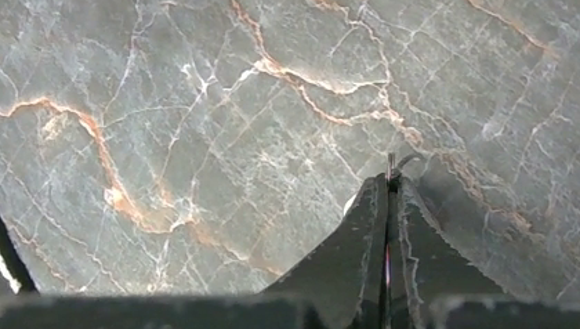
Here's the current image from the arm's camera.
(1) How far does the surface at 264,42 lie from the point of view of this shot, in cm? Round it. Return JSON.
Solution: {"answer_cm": 18}
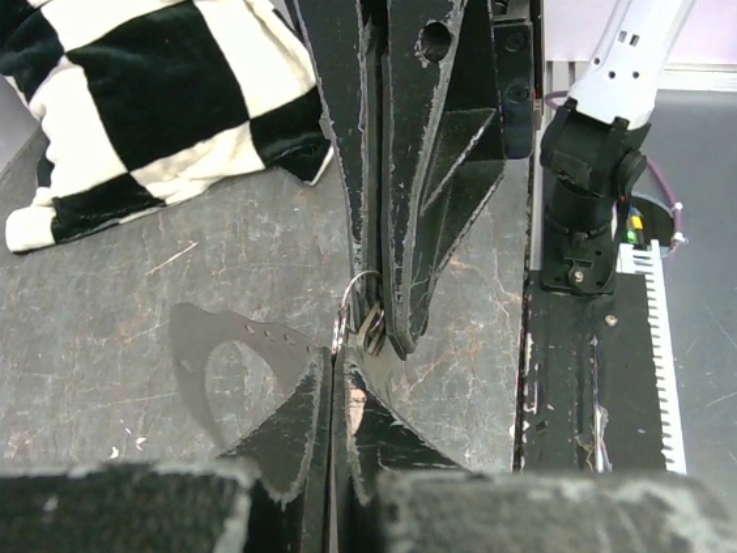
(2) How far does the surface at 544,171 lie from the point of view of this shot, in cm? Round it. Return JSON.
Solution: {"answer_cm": 66}
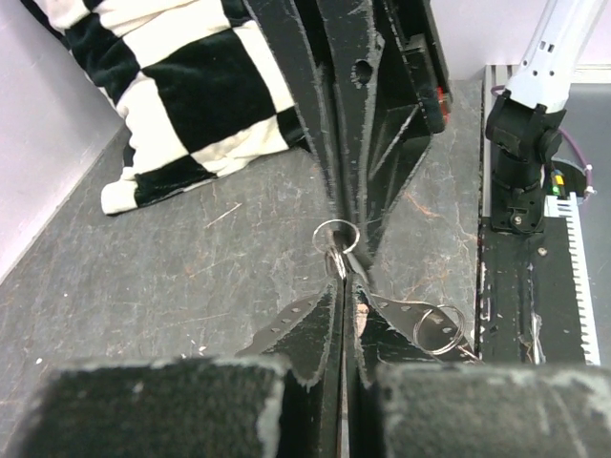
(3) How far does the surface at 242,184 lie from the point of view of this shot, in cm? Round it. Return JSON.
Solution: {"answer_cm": 70}
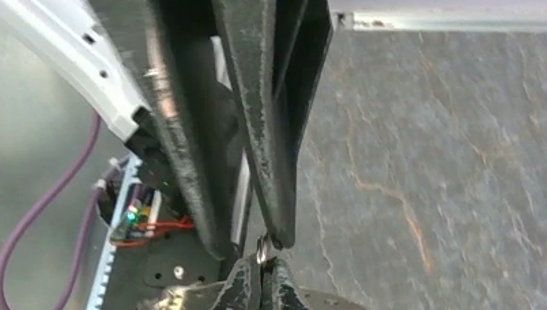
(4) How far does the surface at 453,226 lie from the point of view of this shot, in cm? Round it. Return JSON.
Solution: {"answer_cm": 53}
